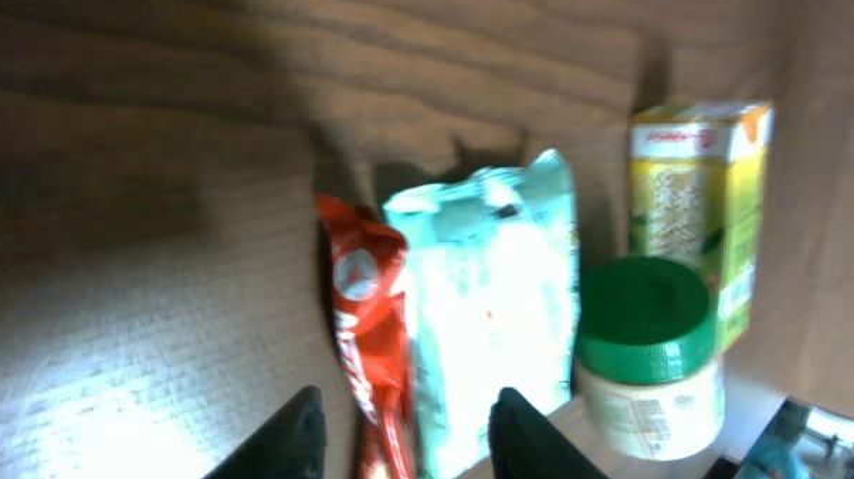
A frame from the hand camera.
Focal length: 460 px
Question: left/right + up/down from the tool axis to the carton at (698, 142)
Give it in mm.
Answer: Right by 145 millimeters, up by 20 millimeters

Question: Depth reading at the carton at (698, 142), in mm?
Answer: 225 millimeters

